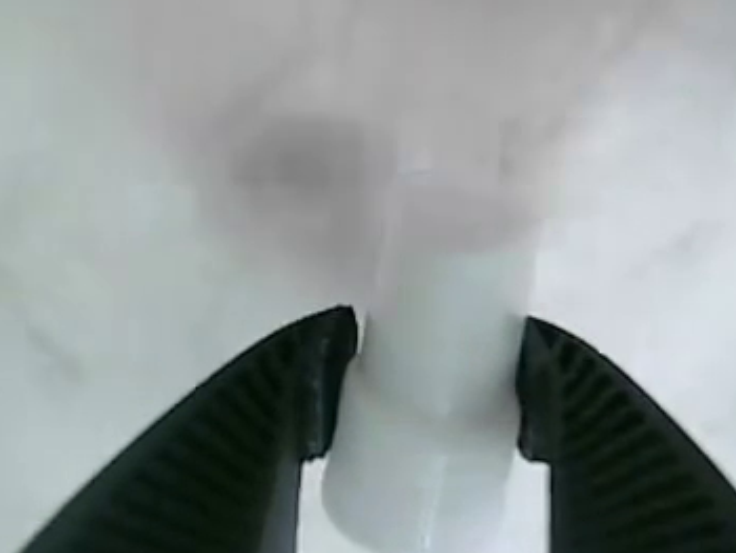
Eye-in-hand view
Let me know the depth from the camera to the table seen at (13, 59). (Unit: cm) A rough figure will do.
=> I'd estimate 13 centimetres.
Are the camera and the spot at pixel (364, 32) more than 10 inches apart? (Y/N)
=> N
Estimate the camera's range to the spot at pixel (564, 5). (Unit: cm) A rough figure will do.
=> Around 12 centimetres.
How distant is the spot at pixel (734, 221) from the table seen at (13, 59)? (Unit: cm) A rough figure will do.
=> Straight line: 10 centimetres.
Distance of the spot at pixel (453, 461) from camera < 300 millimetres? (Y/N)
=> Y
